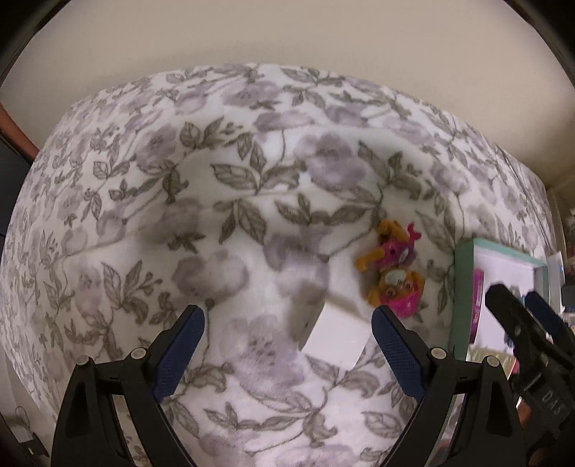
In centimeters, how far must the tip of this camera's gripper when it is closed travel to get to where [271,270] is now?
5.2

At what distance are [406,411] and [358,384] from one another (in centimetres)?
6.9

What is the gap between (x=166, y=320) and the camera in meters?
0.17

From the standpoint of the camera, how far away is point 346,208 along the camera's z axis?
192 mm

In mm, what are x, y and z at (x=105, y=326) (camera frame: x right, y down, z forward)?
(-186, 82, 160)

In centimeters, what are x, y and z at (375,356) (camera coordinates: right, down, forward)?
(7.5, 9.3, 16.0)

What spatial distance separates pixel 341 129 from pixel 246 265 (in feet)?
0.56

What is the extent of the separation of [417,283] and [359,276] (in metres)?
0.05

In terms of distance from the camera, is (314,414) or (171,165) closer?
(314,414)

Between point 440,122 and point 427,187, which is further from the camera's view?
point 440,122

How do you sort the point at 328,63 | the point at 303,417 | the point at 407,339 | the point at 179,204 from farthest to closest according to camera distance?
the point at 328,63, the point at 179,204, the point at 303,417, the point at 407,339

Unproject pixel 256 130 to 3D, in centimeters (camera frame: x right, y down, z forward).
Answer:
(-3.3, -12.7, 21.6)

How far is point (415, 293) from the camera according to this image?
144 mm

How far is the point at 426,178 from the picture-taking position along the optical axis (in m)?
0.20

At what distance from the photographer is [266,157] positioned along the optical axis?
0.20 metres

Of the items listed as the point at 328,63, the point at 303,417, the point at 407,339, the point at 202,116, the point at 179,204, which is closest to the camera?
the point at 407,339

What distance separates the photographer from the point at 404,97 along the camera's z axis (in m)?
0.24

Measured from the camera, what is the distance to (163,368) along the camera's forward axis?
6.3 centimetres

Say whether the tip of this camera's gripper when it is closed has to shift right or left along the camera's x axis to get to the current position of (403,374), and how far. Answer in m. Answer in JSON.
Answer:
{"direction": "right", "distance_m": 0.048}

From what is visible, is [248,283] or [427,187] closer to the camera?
[248,283]

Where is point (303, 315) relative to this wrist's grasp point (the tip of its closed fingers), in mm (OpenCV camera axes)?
(14, 19, 39)

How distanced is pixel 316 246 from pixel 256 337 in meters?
0.09

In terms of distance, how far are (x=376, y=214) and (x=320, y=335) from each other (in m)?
0.12

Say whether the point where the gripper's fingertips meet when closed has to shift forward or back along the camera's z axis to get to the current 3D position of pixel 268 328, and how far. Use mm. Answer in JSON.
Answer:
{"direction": "forward", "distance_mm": 36}

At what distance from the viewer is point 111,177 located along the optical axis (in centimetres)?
20.5

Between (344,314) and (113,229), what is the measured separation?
0.797 ft

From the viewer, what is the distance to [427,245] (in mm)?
185
